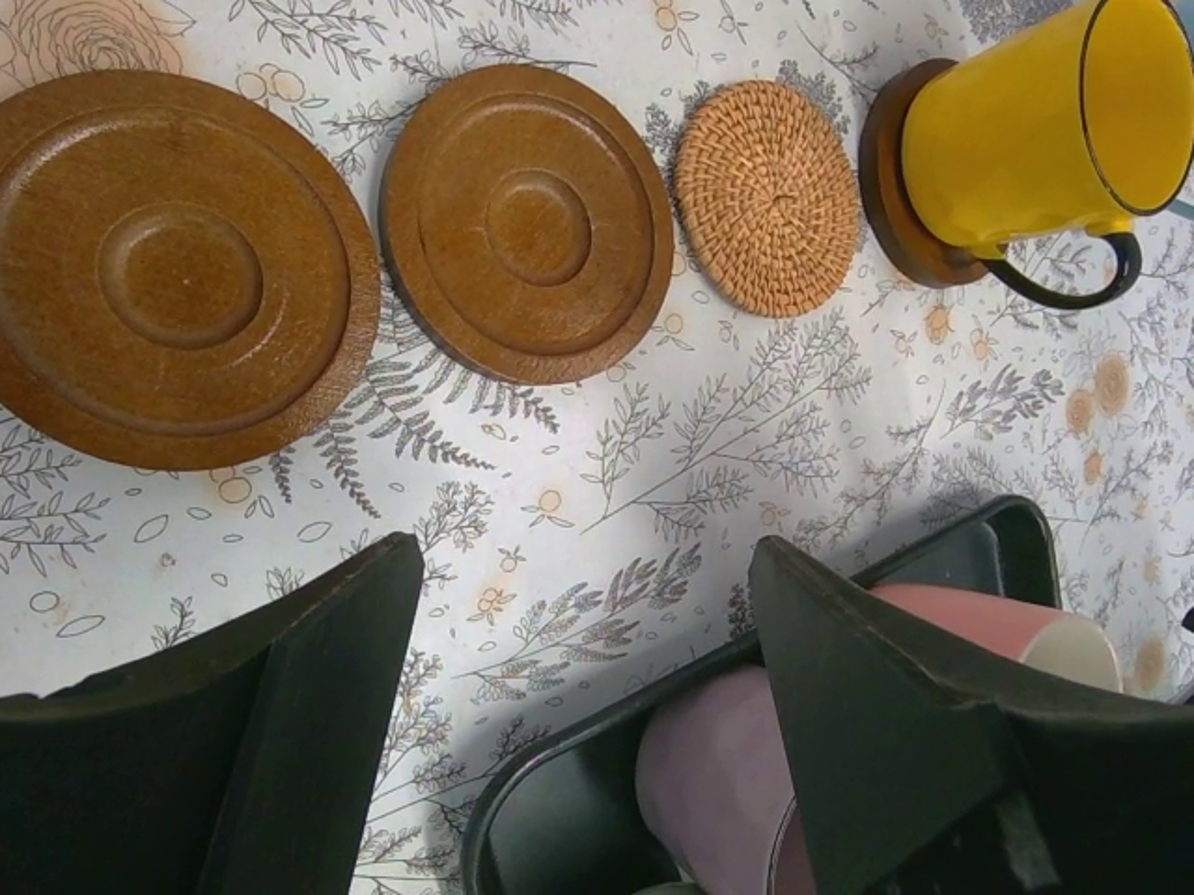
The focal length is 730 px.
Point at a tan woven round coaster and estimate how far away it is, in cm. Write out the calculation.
Position in the image: (765, 178)
Edge pixels: (725, 89), (813, 309)
Apparent span = √((813 - 725)² + (309 - 89)²) = 237 px
Physical span ≈ 9.8 cm
Distance from the camera = focal length × physical span / apparent span = 730 × 9.8 / 237 = 30.2 cm
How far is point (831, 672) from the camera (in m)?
0.101
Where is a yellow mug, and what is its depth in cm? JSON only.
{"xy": [1055, 131], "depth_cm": 27.2}
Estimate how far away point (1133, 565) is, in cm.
48.1
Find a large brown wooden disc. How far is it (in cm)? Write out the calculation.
Position in the image: (193, 289)
Edge pixels: (190, 81), (190, 467)
Apparent span = 467 - 81 = 386 px
Physical span ≈ 10.7 cm
Distance from the camera = focal length × physical span / apparent span = 730 × 10.7 / 386 = 20.2 cm
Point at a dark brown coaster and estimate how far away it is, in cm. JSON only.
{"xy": [939, 265], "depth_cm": 35.4}
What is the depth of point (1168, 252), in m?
0.482
